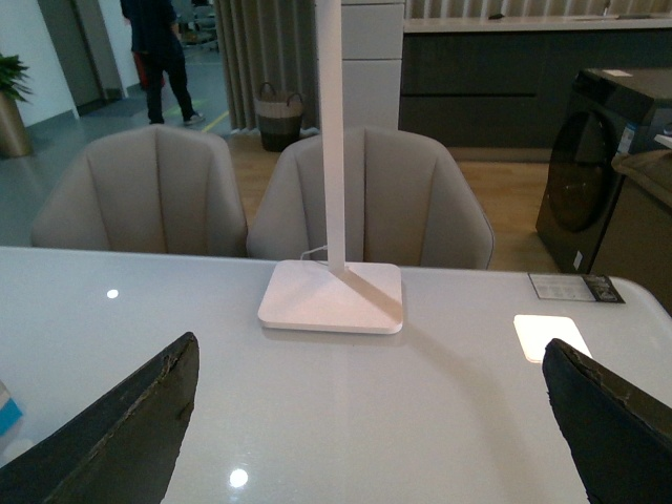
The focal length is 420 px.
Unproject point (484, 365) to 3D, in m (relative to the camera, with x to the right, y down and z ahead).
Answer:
(0.206, 0.151, 0.578)

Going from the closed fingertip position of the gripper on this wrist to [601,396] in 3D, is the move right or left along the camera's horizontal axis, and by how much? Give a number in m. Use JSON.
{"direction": "right", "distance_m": 0.043}

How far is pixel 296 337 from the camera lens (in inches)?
24.85

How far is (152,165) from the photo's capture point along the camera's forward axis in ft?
3.123

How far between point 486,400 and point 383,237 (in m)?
0.500

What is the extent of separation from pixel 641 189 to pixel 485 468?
4.553ft

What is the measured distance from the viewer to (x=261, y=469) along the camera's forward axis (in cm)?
45.8

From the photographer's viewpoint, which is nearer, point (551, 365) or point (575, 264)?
point (551, 365)

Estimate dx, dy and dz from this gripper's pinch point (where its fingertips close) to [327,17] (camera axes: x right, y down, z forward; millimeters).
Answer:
(-19, -318, 411)

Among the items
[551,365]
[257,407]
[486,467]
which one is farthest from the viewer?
[257,407]

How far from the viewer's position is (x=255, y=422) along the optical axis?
0.507 meters

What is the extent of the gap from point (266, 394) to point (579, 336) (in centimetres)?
46.7

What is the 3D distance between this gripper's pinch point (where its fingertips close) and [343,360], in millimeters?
507

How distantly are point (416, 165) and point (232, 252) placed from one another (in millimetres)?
446

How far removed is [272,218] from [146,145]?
1.136ft

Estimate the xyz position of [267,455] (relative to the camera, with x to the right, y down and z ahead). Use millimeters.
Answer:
(-78, 225, 472)

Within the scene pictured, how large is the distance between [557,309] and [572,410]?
66.7 cm

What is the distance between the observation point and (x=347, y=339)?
626 mm

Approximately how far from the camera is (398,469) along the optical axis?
45.7 centimetres

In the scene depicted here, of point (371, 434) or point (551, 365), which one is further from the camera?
point (371, 434)

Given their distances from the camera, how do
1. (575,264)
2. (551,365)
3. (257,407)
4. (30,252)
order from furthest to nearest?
(575,264) → (30,252) → (257,407) → (551,365)

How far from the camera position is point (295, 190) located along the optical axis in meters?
0.907

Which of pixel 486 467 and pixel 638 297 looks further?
pixel 638 297

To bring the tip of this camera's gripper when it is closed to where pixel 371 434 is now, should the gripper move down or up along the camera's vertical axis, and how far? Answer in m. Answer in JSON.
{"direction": "down", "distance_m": 0.188}

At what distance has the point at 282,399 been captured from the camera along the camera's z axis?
1.760 feet

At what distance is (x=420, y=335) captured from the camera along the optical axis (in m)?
0.632

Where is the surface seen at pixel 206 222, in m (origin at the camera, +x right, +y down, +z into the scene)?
(-0.299, -0.081, 0.963)
